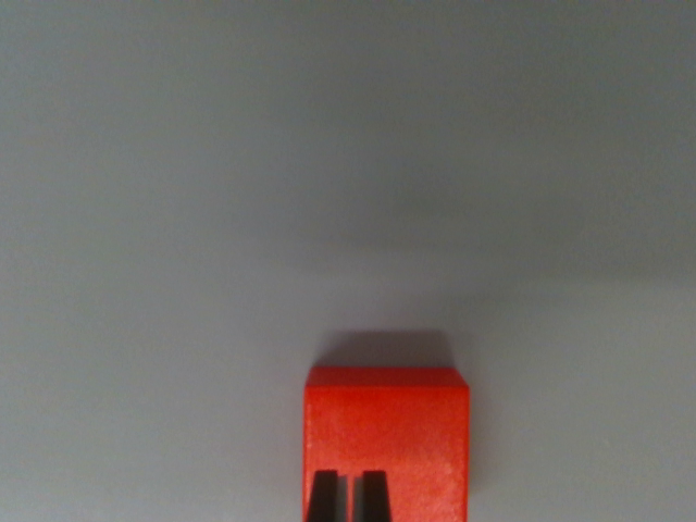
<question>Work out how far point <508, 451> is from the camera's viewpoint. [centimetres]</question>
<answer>Approximately 19.7 cm.</answer>
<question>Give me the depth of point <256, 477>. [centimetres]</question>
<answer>Approximately 19.6 cm.</answer>
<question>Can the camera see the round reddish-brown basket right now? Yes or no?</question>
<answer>No.</answer>
